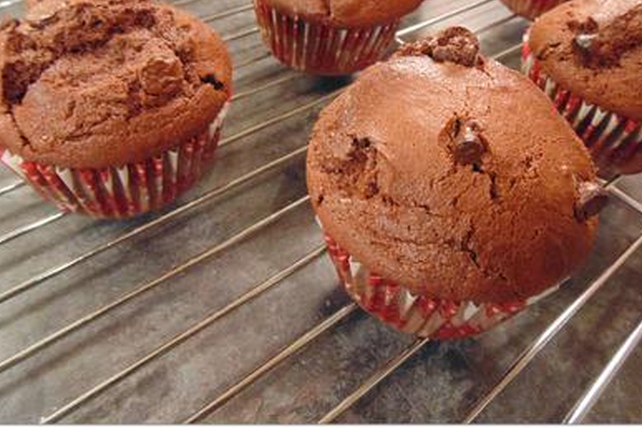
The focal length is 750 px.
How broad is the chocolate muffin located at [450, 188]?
70 mm

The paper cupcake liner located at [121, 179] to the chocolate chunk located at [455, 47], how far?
102 mm

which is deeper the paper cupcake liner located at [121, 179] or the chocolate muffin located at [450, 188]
The paper cupcake liner

